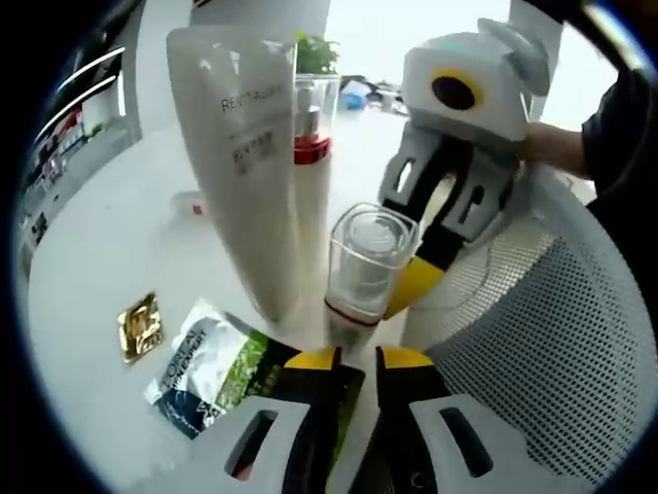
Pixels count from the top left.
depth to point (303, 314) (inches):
6.9
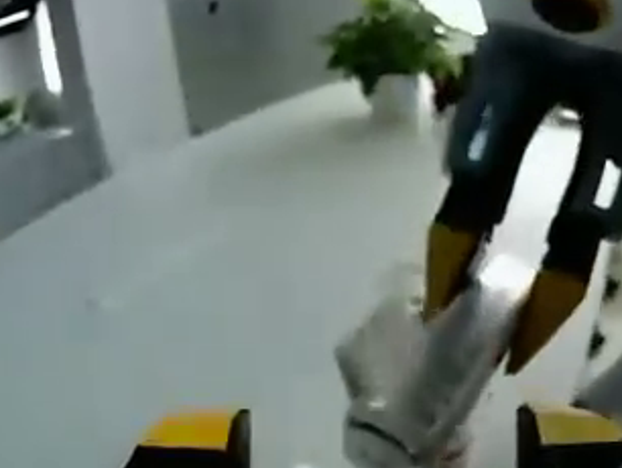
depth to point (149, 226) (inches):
30.6
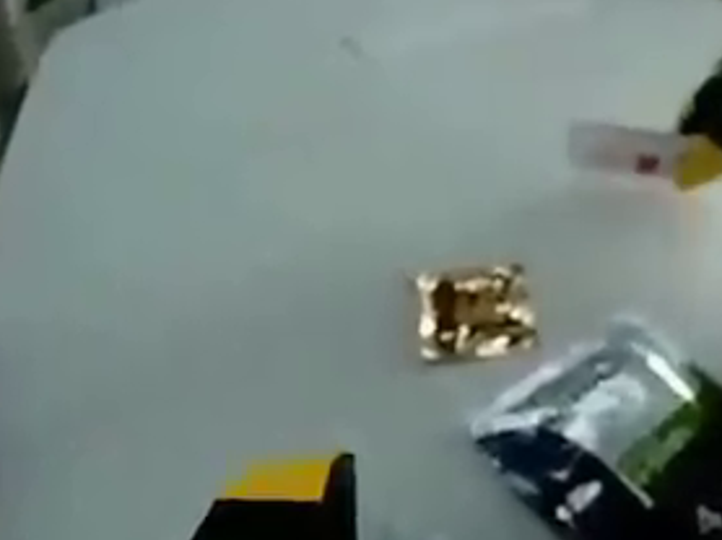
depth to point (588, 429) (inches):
9.4
